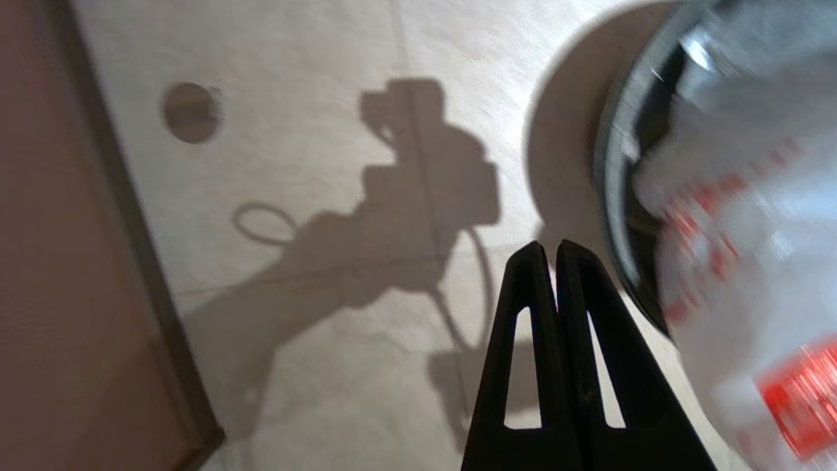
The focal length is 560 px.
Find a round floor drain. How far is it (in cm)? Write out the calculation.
Location: (190, 107)
Edges: (191, 83), (191, 143)
Apparent span = 143 - 83 = 60 px
Actual span ≈ 5.7 cm
Depth = focal length · actual span / apparent span = 560 · 5.7 / 60 = 53.2 cm
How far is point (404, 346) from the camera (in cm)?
62.6
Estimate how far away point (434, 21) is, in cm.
52.8
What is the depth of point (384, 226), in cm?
58.7
